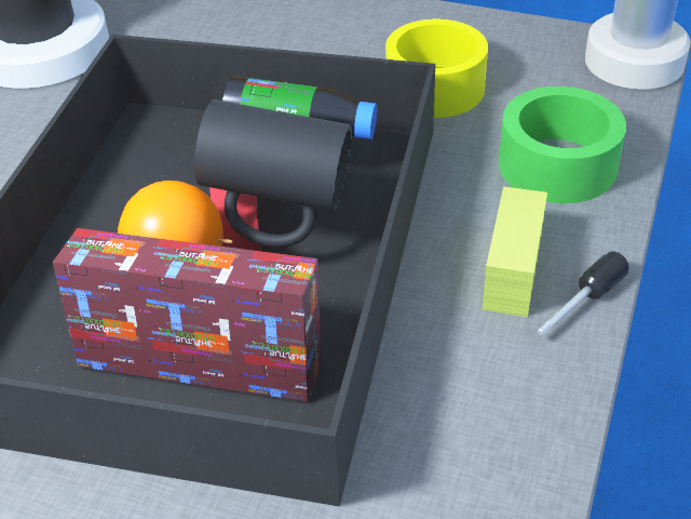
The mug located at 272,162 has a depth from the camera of 71.6 cm.
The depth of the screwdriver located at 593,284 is 74.3 cm.
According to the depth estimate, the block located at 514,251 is 73.1 cm from the camera.
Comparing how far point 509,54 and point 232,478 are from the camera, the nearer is point 232,478.
